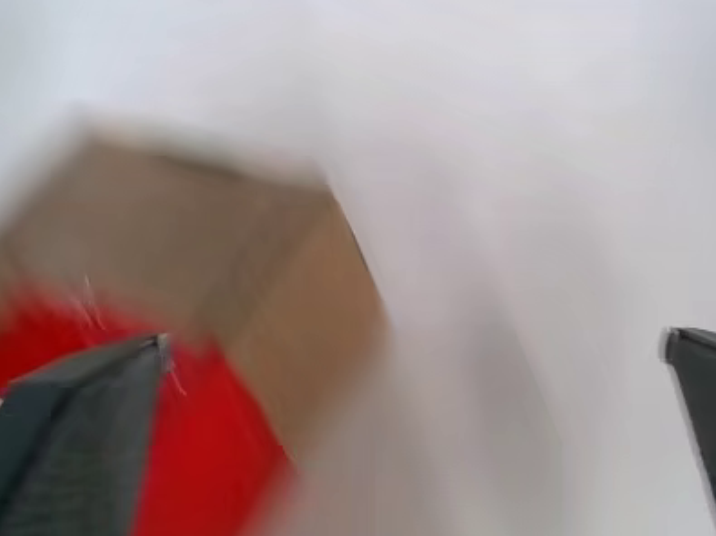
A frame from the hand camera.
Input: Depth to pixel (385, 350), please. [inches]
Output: 8.4in
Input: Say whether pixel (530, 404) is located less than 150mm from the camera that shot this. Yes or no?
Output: no
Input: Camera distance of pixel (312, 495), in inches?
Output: 7.5in
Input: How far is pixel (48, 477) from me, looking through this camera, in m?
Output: 0.066m
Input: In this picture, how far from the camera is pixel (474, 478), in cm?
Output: 17.8cm
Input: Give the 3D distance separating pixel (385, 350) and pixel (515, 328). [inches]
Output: 1.6in
